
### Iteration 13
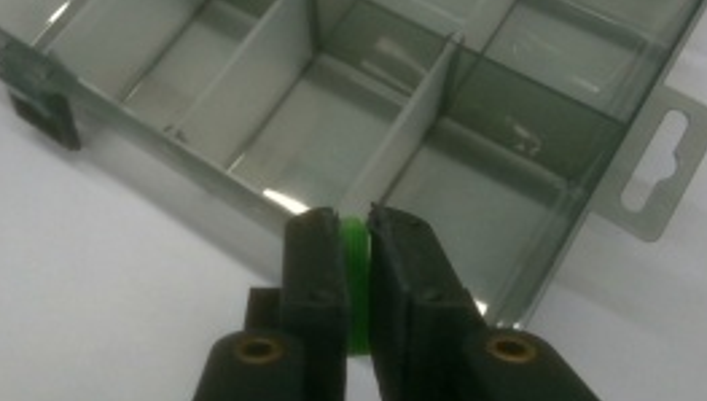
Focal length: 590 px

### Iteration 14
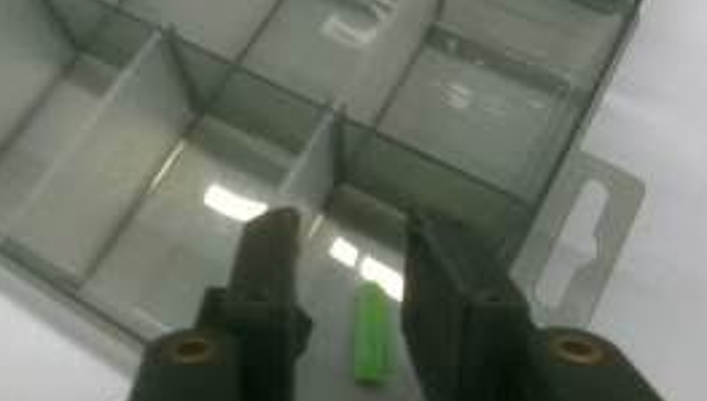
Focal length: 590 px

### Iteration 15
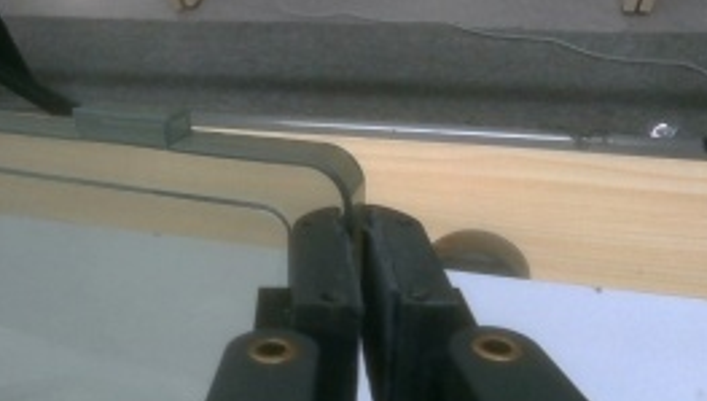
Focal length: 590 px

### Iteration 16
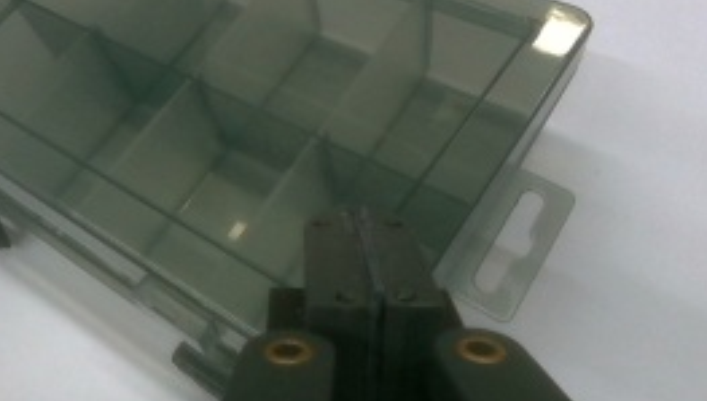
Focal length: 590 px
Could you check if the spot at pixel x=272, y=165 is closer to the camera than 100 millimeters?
No.

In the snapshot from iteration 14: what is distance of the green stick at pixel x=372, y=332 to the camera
150 millimeters.

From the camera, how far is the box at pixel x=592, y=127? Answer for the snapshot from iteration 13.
158 millimeters.

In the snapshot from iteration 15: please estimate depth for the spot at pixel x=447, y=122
1292 millimeters.

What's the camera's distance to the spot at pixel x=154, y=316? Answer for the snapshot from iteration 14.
156 millimeters.

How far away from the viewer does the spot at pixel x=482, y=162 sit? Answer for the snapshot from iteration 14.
174 millimeters.

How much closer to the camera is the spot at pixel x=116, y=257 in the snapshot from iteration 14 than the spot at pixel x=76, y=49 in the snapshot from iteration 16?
43 millimeters.

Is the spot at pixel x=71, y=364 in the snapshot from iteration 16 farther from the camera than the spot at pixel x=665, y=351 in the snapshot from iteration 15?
No.

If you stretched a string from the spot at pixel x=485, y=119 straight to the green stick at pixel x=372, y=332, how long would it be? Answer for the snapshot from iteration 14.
73 millimeters.

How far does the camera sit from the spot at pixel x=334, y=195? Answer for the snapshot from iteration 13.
190 millimeters.

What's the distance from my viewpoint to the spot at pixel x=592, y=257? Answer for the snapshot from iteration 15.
281 millimeters.

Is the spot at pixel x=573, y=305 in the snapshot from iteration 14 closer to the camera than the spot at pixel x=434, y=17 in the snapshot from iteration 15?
Yes.

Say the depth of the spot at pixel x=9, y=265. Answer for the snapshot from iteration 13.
182 millimeters.

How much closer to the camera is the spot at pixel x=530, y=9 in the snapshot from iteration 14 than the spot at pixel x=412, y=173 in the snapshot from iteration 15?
141 millimeters.

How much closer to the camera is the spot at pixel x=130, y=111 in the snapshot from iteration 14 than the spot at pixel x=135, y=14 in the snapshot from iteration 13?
42 millimeters.

